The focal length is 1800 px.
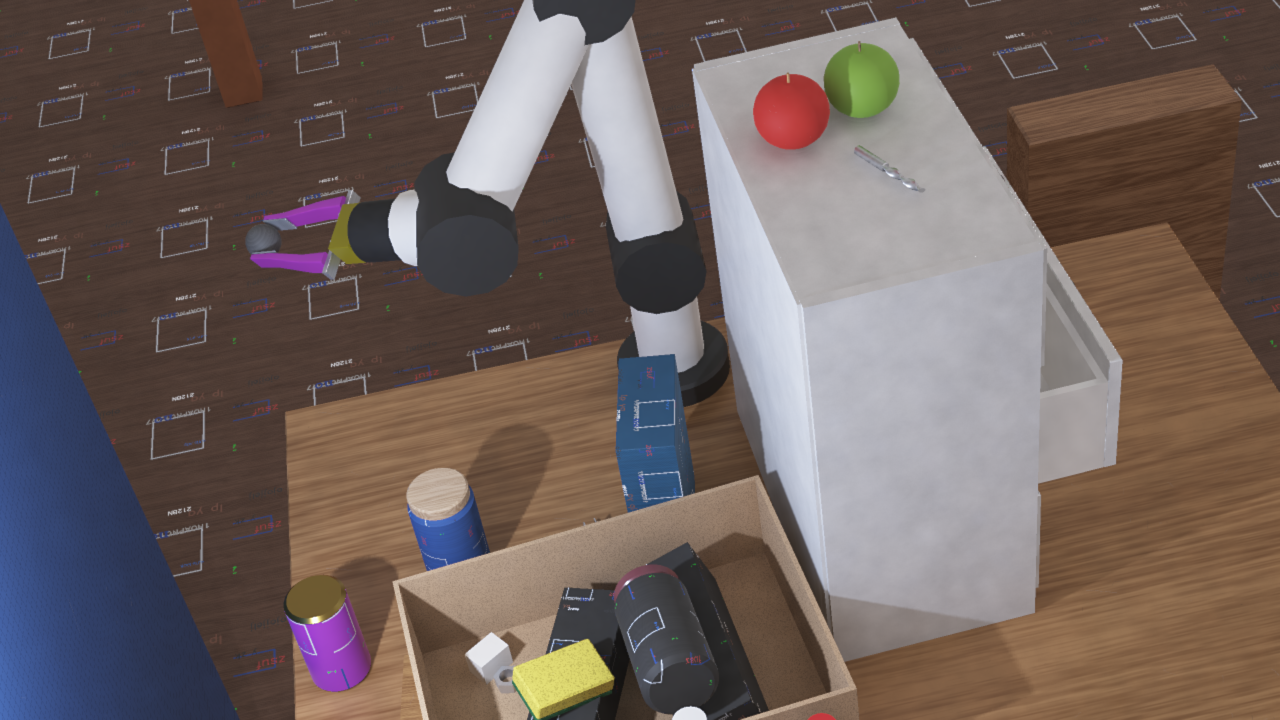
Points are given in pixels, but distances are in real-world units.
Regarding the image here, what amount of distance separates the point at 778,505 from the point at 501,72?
565 mm

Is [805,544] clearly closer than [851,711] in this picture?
No

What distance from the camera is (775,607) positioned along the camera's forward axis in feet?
6.315

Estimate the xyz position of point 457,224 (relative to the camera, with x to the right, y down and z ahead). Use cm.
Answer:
(-18.3, -13.6, 180.1)

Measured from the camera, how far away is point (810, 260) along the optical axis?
158.6cm

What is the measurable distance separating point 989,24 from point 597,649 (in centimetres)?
292.6

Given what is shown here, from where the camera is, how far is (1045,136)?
2.553 meters

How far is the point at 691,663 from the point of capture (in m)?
1.682

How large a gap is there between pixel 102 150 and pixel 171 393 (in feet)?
3.294

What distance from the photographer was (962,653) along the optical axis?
1.853 meters

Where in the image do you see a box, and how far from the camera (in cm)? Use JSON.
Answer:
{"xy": [652, 432], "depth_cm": 187.1}

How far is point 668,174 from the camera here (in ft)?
6.590

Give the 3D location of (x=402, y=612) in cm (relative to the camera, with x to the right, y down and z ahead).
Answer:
(-24.2, 25.8, 183.4)

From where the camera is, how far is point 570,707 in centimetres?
176.6

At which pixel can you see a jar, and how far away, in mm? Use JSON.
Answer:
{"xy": [445, 518], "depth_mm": 1922}

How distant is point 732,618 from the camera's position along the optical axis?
6.304 ft

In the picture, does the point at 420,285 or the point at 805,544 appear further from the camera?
the point at 420,285

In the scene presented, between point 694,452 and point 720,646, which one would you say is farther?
point 694,452

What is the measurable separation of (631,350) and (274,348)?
178.5cm
